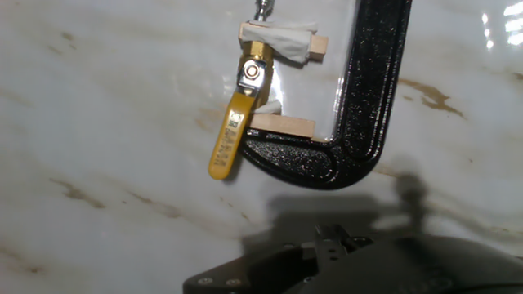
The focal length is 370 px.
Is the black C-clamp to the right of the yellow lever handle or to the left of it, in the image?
Right

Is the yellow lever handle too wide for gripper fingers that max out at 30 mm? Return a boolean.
False

